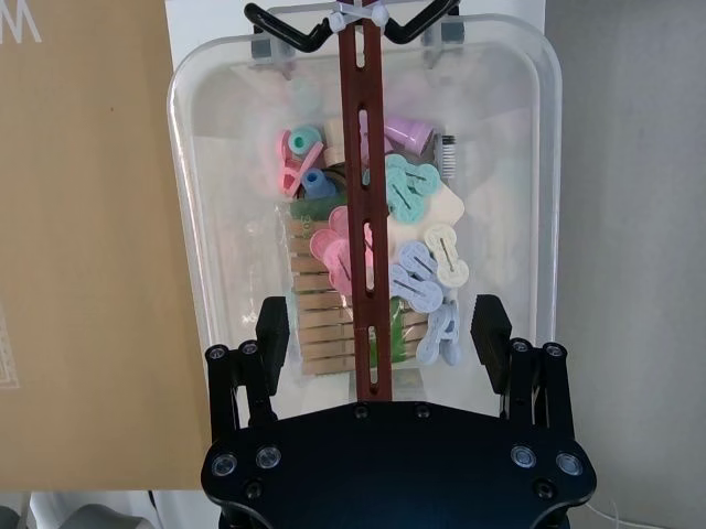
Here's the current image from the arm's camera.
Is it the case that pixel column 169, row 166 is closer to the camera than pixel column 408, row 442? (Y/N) N
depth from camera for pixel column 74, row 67 396 mm
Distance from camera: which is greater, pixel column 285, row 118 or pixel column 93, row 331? pixel column 93, row 331
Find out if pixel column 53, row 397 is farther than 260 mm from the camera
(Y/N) Y
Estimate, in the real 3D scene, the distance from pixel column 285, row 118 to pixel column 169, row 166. 139 mm
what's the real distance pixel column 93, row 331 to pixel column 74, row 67 258 mm
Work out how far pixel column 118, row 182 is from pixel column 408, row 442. 408 mm
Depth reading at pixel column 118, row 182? 418 mm
